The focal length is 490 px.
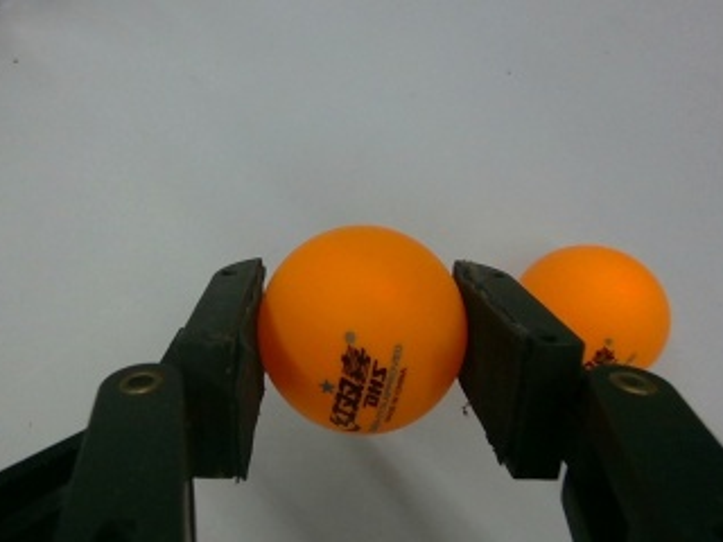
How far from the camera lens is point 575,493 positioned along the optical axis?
71 millimetres

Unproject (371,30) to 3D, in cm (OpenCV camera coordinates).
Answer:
(0.4, -10.8, 22.1)

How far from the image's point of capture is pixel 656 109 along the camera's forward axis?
0.21m

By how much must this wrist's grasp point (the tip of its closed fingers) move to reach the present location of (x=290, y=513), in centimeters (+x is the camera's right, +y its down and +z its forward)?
(-1.8, 6.1, 2.2)

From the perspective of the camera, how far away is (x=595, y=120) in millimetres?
206

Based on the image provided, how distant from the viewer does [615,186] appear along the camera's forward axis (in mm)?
192

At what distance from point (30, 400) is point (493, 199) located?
0.17 metres

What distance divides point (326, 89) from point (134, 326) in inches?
4.79

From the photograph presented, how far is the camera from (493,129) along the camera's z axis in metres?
0.20

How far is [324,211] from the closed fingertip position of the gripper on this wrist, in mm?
72

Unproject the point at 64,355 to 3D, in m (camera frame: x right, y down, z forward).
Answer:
(-0.094, 0.027, 0.147)

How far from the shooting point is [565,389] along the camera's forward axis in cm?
7.2

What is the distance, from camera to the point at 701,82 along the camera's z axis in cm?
22.0

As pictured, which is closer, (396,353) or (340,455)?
(396,353)

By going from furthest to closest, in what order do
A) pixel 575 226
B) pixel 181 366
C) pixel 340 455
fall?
pixel 575 226 → pixel 340 455 → pixel 181 366

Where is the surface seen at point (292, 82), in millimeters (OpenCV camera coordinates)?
(-29, -79, 204)

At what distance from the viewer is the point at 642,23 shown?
0.23 metres

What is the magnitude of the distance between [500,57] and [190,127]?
0.446ft

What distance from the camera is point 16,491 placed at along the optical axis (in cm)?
5.7

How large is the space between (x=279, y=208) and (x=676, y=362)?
0.14 metres

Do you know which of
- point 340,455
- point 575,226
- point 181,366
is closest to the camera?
point 181,366

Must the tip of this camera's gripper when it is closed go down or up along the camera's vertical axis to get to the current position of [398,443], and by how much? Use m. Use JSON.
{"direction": "down", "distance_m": 0.044}

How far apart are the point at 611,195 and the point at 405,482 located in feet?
0.42

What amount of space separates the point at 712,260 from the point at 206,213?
179 millimetres

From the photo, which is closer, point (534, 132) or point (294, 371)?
point (294, 371)

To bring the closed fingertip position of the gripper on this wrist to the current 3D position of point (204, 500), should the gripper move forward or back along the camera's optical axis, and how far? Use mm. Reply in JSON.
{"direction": "forward", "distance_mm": 20}

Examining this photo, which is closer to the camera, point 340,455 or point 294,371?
point 294,371
